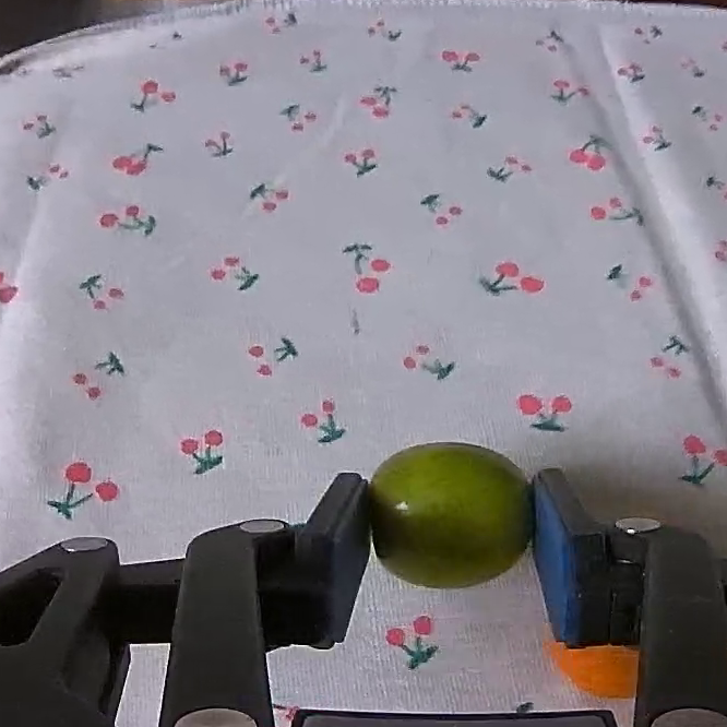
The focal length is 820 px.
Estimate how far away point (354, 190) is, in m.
0.25
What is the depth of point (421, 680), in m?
0.15
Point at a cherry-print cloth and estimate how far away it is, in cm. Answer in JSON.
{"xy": [185, 266], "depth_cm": 22.2}
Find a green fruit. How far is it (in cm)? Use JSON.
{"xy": [452, 508], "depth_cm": 14.6}
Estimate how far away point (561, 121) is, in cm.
28.1
